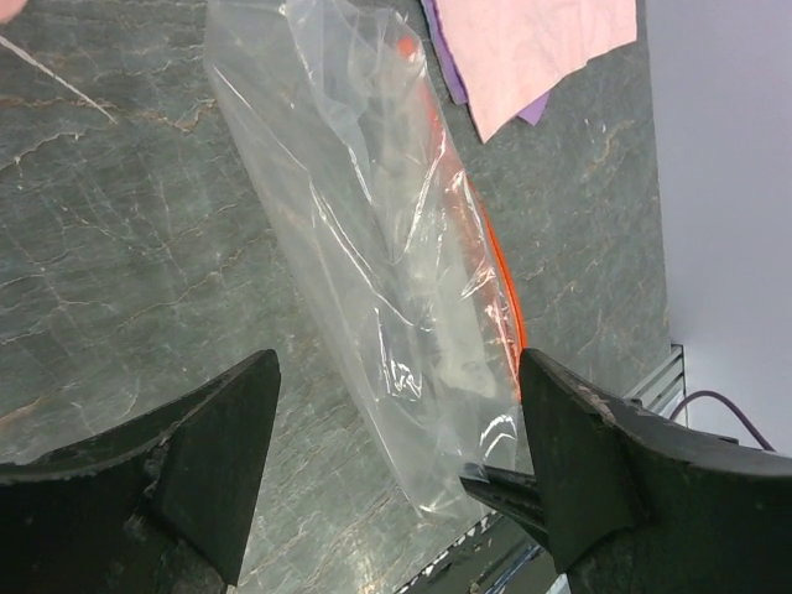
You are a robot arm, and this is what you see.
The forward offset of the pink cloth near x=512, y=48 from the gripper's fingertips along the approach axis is 13 inches.
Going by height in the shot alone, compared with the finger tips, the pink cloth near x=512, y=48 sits higher.
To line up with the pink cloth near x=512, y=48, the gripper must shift right.
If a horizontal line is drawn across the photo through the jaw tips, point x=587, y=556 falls below it.
